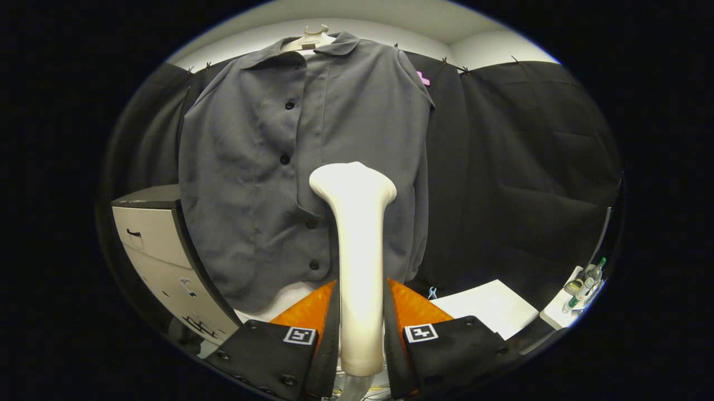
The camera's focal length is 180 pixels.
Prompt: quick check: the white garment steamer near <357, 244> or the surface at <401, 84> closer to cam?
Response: The white garment steamer near <357, 244>.

